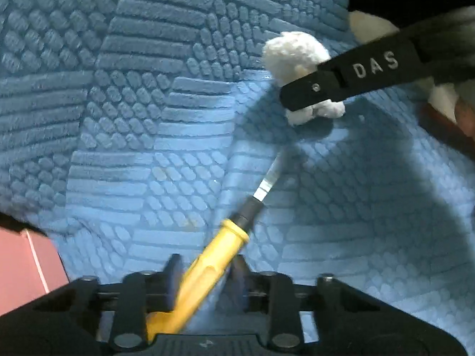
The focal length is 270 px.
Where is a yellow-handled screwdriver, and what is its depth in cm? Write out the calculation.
Location: (209, 267)
Edges: (211, 240), (233, 257)
Apparent size = √((233 - 211)² + (257 - 240)²) = 28 px
True size ≈ 1.4 cm
Depth = focal length × true size / apparent size = 270 × 1.4 / 28 = 13.5 cm
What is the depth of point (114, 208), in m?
0.195
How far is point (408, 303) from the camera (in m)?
0.143
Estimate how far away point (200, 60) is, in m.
0.175
